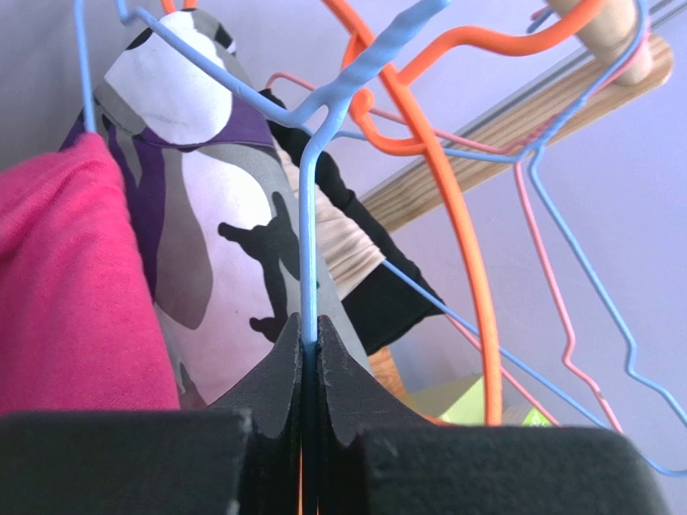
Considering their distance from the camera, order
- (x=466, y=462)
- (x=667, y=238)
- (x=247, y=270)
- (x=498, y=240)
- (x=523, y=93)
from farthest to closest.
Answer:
(x=498, y=240)
(x=523, y=93)
(x=667, y=238)
(x=247, y=270)
(x=466, y=462)

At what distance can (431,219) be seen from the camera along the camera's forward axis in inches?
35.85

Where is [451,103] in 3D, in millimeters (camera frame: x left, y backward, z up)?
(-176, -777, 254)

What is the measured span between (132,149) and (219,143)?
4.8 centimetres

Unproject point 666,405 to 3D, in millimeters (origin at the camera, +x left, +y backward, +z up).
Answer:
(-475, -708, -218)

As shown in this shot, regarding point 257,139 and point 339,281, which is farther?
point 339,281

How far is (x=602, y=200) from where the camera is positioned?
732mm

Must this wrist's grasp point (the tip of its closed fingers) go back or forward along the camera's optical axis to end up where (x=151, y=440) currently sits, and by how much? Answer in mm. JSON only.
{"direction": "back", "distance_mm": 118}

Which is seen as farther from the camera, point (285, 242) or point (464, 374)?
point (464, 374)

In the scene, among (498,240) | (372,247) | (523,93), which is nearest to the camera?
(372,247)

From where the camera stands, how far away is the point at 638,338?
721 mm

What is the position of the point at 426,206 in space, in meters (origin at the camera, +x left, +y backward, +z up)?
(-0.089, -0.508, 0.055)

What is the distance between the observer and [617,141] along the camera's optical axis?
71.3 cm

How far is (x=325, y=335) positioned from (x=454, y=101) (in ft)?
2.413

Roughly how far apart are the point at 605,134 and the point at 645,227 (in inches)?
5.93

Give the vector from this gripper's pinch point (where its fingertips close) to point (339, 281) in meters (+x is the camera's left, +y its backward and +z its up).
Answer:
(-0.007, -0.226, 0.001)

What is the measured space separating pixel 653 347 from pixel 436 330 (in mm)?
351

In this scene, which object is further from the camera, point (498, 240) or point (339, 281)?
point (498, 240)

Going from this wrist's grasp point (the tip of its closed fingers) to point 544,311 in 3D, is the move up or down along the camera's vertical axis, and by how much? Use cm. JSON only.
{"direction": "down", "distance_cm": 7.1}

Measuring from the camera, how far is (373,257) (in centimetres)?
36.5

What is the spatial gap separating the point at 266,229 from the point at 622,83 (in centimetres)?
27.8

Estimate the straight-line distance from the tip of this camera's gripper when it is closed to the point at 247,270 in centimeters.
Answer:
8.8

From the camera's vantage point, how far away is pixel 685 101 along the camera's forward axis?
660mm

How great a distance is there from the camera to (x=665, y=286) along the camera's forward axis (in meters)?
0.695

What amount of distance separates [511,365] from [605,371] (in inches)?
5.81

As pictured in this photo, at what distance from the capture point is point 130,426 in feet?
0.105

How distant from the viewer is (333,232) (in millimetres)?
362
